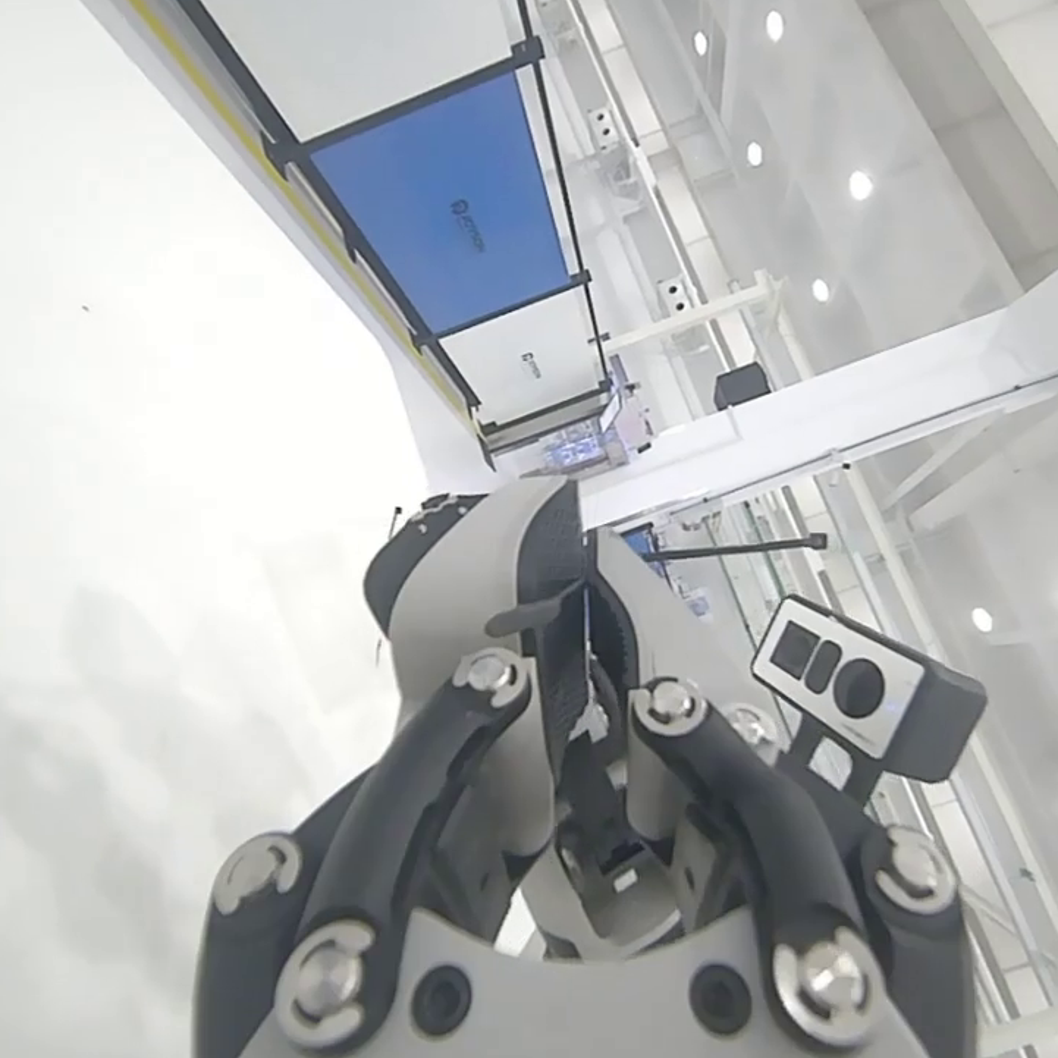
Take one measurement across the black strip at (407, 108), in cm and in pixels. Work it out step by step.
Actual size ≈ 69.5 cm
Opposite edges: (316, 151), (542, 46)
Apparent size = √((542 - 316)² + (151 - 46)²) = 249 px
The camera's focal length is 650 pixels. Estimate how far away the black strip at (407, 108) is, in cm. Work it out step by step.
Depth = focal length · actual size / apparent size = 650 · 69.5 / 249 = 181.4 cm
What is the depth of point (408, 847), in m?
0.072
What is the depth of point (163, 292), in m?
0.321
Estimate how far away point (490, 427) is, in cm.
351.0
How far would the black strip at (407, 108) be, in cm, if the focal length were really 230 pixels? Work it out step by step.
Depth = focal length · actual size / apparent size = 230 · 69.5 / 249 = 64.2 cm
